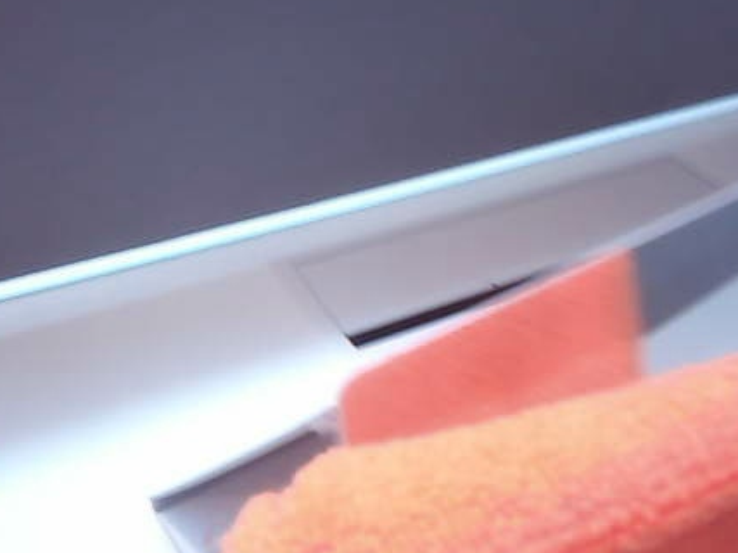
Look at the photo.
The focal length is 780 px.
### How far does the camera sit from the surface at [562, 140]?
676 mm

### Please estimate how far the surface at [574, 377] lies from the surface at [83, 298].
389 mm

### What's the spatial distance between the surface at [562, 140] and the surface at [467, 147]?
100 mm

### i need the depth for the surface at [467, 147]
627 mm

